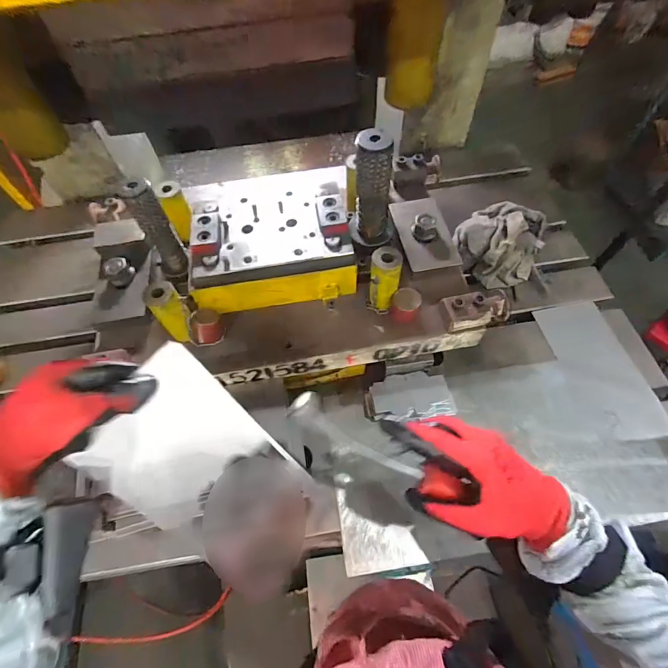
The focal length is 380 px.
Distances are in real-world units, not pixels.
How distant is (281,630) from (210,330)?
1.113m

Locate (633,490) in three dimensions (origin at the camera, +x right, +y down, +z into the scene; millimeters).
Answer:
(435, 227, 549)

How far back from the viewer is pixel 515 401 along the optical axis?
63.1 centimetres

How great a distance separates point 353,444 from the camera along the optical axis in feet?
2.039

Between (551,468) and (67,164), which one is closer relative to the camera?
(551,468)

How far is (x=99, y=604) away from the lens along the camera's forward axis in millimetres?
1232

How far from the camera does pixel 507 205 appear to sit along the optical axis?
29.87 inches

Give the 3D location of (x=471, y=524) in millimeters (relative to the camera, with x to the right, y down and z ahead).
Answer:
(114, 158, 311)

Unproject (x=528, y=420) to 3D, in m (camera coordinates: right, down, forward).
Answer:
(0.316, 0.141, 0.613)

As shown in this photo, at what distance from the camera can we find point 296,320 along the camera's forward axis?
56.5 cm

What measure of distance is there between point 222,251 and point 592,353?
2.091 ft

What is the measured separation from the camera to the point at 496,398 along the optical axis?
0.631 meters

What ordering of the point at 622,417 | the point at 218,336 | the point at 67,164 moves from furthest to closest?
1. the point at 67,164
2. the point at 622,417
3. the point at 218,336

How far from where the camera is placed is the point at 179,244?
0.563m

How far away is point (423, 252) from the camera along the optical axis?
58.5 cm

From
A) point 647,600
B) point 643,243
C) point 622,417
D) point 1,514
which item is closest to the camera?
point 1,514

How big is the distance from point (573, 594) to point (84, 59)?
57.8 cm

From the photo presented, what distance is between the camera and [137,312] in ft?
1.941

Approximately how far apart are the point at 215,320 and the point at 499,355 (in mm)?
488

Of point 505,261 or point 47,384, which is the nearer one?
point 47,384

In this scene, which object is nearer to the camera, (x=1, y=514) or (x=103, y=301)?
(x=1, y=514)

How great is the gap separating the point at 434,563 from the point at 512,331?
3.158ft

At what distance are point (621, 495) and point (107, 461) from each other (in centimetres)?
66.0
